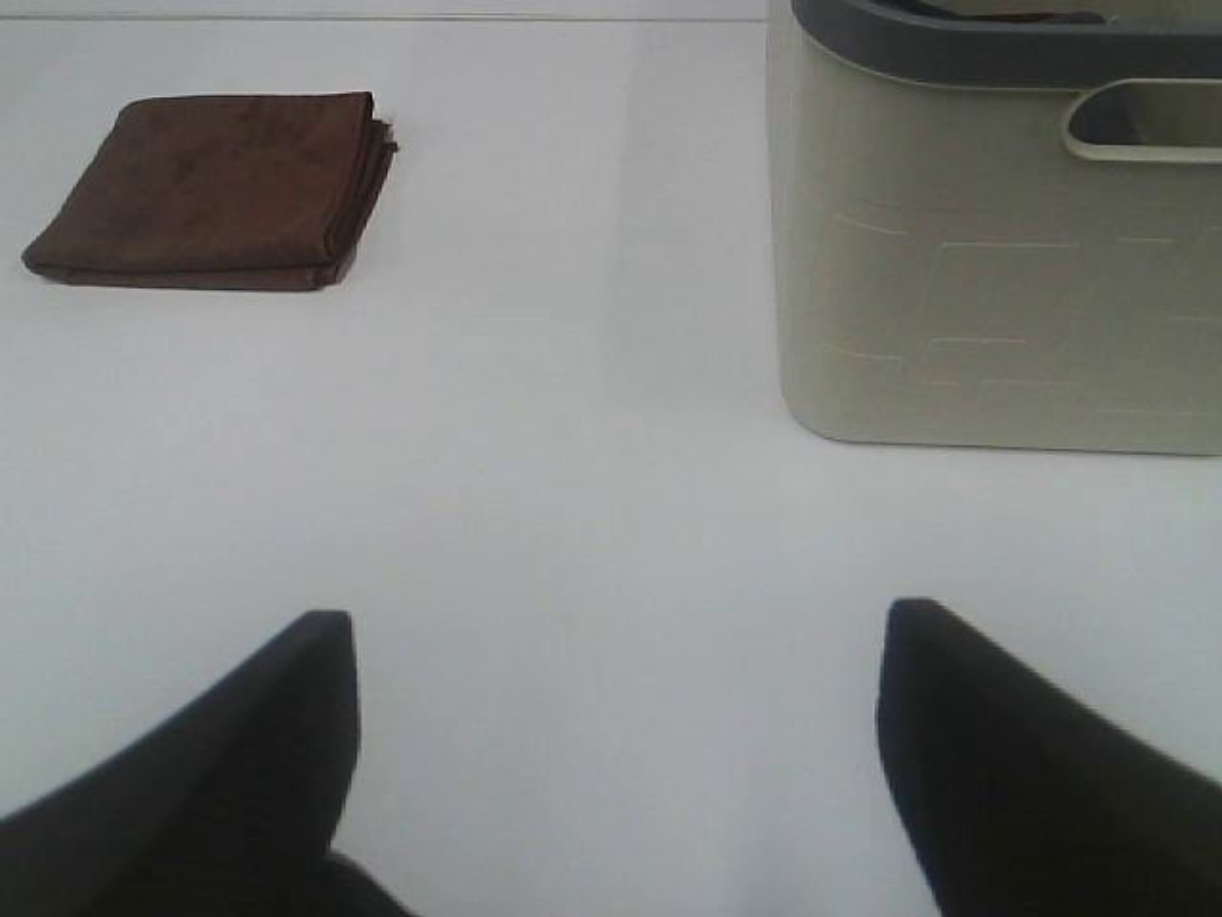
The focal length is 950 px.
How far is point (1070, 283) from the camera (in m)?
0.344
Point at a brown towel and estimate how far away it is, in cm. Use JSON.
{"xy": [210, 191], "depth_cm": 55.2}
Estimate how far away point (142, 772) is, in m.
0.080
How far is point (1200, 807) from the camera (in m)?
0.074
